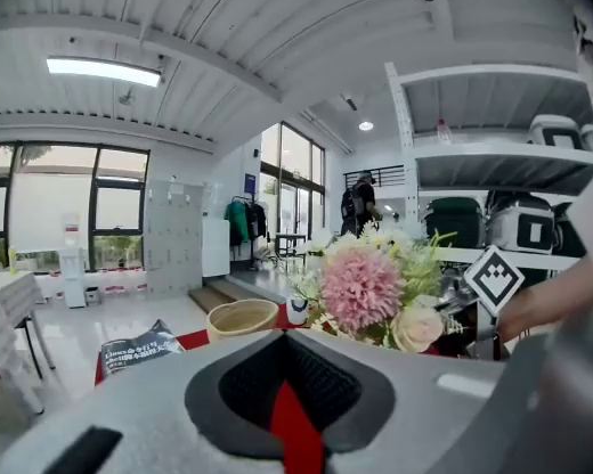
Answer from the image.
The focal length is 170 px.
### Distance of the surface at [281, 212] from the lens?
486.9 centimeters

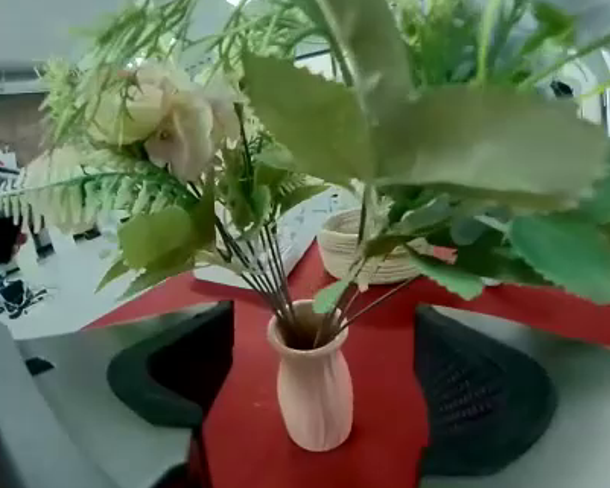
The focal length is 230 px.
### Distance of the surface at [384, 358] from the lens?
25.7 centimeters

